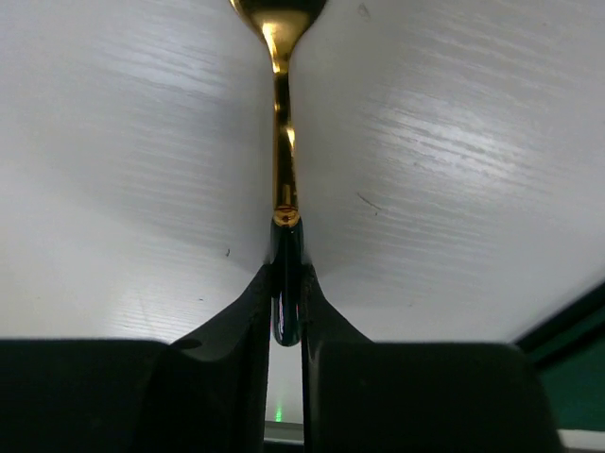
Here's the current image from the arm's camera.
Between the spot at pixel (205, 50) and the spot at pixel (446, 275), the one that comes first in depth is the spot at pixel (205, 50).
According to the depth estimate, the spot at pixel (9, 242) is 13.5 centimetres from the camera.
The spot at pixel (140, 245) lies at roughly 13.6 centimetres from the camera.
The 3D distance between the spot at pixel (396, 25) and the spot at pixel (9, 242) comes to 14.8 centimetres.
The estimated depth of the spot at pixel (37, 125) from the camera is 10.0 centimetres.
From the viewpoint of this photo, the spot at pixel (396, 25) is 8.1 centimetres away.
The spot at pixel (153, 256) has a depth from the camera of 14.1 centimetres.
